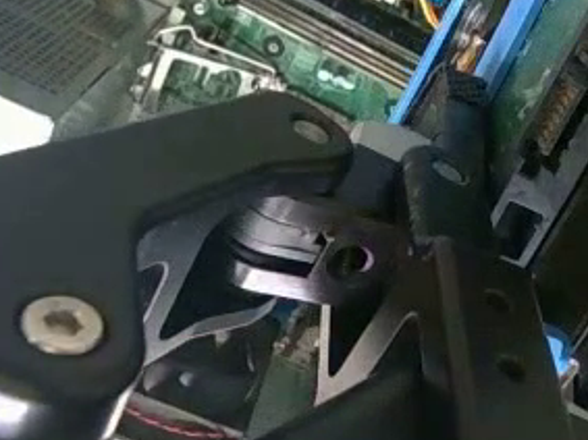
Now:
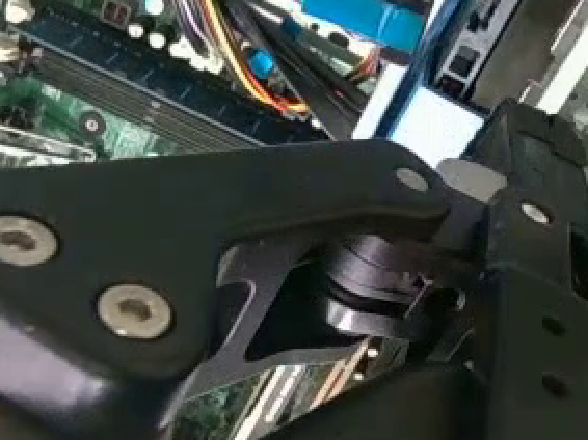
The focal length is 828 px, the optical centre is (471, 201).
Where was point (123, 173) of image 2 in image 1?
on the gripper
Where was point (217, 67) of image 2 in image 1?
out of view
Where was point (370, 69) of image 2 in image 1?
out of view
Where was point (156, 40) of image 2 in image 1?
out of view
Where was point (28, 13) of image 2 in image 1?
out of view
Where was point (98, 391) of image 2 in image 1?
on the gripper
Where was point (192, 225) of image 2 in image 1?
on the gripper
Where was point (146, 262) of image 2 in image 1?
on the gripper
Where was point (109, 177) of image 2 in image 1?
on the gripper
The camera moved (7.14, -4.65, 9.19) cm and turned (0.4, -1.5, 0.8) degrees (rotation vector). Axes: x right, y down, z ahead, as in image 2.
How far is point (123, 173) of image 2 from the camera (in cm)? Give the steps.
Match in image 1: it moves with the camera, so can't triangulate
Depth ≈ 8.6 cm
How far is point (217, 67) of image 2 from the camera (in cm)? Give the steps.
Match in image 1: out of view, so can't triangulate
Depth ≈ 33.1 cm
